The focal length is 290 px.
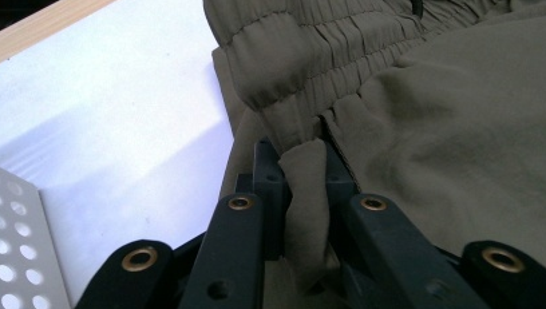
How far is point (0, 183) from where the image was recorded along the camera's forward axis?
0.163 meters

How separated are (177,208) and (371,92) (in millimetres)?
135

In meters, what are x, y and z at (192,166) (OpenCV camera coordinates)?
(-0.053, 0.008, 0.188)

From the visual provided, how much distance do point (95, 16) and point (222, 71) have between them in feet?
0.550

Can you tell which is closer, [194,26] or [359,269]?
[359,269]

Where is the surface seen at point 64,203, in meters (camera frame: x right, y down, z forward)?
(-0.137, 0.033, 0.188)

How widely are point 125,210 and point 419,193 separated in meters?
0.166

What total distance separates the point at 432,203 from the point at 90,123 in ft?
0.756

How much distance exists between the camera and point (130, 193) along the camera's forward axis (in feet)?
0.606

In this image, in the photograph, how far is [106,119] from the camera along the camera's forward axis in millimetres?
216

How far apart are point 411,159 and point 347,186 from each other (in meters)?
0.075

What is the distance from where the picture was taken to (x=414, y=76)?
0.553 ft

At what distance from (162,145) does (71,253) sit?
8.5cm

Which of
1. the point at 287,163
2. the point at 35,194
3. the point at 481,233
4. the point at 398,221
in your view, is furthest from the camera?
the point at 35,194

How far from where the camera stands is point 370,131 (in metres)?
0.158

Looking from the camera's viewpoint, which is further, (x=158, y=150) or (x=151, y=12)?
(x=151, y=12)

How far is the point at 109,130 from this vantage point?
0.211 meters

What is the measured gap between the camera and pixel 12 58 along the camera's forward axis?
0.881 ft

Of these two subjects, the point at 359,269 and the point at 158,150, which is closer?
the point at 359,269

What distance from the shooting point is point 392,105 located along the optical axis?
16.7 cm

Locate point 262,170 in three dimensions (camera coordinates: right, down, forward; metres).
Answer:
(-0.003, 0.005, 0.090)

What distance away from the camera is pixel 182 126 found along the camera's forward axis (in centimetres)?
20.4

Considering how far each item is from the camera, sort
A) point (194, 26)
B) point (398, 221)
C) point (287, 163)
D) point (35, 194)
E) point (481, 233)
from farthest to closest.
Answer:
point (194, 26) → point (35, 194) → point (481, 233) → point (287, 163) → point (398, 221)
